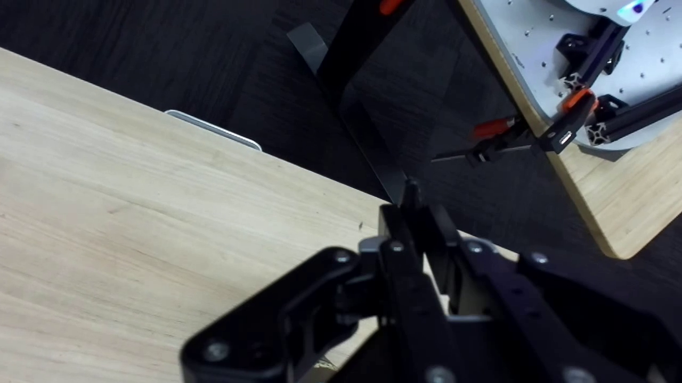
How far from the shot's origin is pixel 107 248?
265 millimetres

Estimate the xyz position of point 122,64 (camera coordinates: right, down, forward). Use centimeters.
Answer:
(-60.0, -34.9, 106.0)

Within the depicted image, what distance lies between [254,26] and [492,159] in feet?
2.992

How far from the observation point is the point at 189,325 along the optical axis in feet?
0.905

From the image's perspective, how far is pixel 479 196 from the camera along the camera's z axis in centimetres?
131.2

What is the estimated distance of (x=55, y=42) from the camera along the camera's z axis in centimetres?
102.2

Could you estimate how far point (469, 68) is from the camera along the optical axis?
1.317 m

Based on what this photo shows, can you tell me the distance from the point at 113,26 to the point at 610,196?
3.946ft

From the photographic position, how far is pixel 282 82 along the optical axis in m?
1.171

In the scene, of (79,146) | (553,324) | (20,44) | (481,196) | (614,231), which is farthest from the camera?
(481,196)

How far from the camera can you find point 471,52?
1.321 metres

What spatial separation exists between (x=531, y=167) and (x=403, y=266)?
1410mm

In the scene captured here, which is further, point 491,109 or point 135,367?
point 491,109

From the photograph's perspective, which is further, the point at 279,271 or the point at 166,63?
the point at 166,63

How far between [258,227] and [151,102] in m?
0.951

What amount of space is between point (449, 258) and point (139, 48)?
46.88 inches

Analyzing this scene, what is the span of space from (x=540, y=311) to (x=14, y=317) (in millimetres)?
306

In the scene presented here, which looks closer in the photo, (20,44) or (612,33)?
(612,33)

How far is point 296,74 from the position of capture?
3.881ft

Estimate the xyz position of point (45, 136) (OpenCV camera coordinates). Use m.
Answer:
(-0.197, -0.037, 0.259)

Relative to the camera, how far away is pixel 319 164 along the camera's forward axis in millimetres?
1177

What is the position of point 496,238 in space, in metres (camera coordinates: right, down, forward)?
(0.515, 0.156, 1.323)

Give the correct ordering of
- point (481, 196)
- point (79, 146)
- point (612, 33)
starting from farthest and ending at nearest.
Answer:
point (481, 196)
point (612, 33)
point (79, 146)
